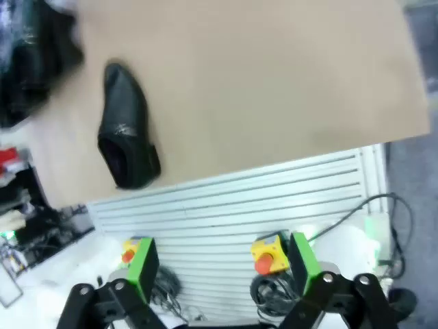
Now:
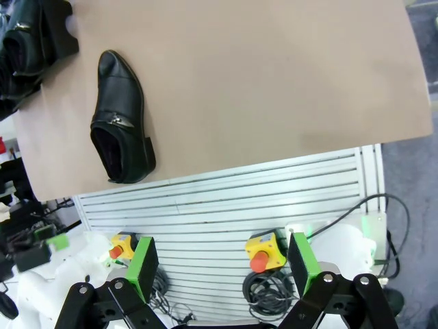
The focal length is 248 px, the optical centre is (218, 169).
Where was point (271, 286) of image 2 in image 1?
[278, 288]
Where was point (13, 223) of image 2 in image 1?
[28, 231]
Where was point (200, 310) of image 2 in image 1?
[211, 312]
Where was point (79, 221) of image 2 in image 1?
[93, 227]
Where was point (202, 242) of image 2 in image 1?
[210, 246]
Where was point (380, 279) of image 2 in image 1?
[383, 279]
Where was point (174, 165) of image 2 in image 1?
[178, 171]
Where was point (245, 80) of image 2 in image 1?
[241, 88]
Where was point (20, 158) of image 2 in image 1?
[34, 167]
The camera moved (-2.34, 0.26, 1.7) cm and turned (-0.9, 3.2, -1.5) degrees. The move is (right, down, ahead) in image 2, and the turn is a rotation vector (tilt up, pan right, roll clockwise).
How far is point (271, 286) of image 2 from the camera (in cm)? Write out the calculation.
In image 1: (278, 288)
Lens distortion: too large to triangulate
Estimated depth ~ 62.5 cm
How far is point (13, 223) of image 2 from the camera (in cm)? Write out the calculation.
In image 1: (28, 231)
Lens distortion: too large to triangulate
Estimated depth ~ 207.2 cm
